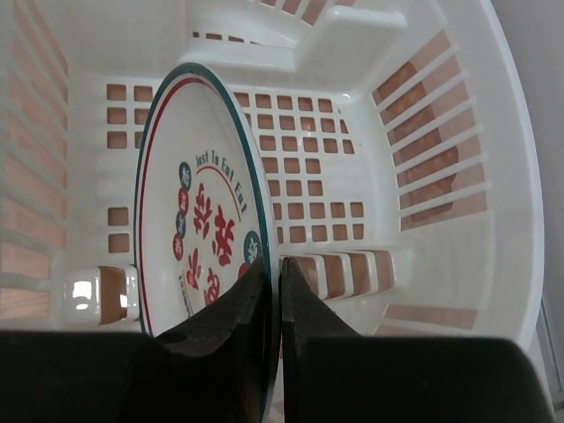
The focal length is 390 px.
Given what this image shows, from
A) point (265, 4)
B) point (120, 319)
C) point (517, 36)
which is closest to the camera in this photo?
point (120, 319)

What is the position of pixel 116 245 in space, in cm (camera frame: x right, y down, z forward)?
(-13.1, 2.7, 31.1)

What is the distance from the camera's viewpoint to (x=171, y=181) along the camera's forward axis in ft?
0.747

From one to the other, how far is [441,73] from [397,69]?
48 mm

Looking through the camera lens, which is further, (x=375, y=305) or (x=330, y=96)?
(x=330, y=96)

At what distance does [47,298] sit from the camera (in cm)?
23.5

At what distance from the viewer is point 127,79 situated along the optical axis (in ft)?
1.121

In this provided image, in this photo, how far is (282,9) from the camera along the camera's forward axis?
1.229 feet

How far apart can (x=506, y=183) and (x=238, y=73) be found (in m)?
0.242

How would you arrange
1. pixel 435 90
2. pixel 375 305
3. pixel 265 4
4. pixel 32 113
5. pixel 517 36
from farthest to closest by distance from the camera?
1. pixel 517 36
2. pixel 265 4
3. pixel 375 305
4. pixel 435 90
5. pixel 32 113

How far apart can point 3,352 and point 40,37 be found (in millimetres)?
276

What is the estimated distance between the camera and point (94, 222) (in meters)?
0.307

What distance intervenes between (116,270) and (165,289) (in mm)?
52

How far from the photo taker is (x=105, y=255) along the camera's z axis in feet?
1.000

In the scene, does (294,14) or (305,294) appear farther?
(294,14)

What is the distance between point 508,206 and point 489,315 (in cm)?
7.5

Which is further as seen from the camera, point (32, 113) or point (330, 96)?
point (330, 96)

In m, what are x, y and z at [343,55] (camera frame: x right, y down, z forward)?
(0.054, -0.139, 0.347)

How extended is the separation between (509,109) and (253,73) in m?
0.216

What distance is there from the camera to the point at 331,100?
1.316 feet

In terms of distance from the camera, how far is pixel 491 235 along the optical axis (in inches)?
10.61

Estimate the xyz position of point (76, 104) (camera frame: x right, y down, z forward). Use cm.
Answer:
(-16.4, -8.5, 31.4)

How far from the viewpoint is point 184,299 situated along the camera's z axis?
0.776 feet
